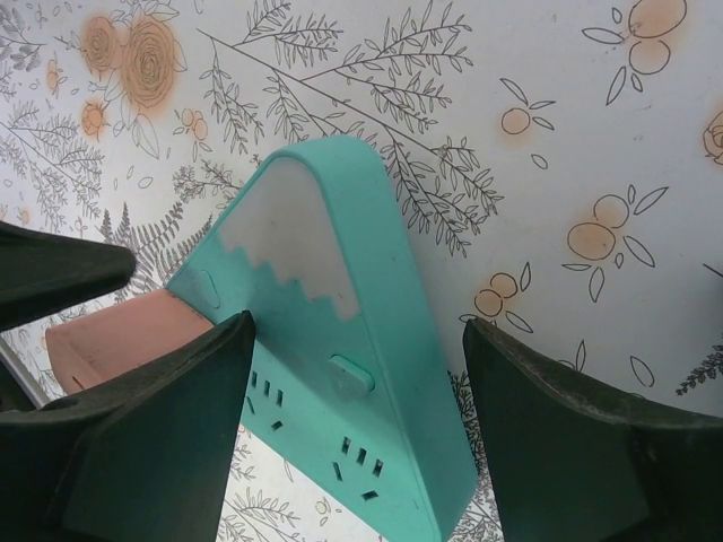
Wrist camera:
Relative to the pink plug, is a rightward gripper move in the camera view a move toward or away from it?
Away from.
Suppose a tracker confused the two and placed the pink plug at the socket's location. In the image, is its error toward the right or left?
Right.
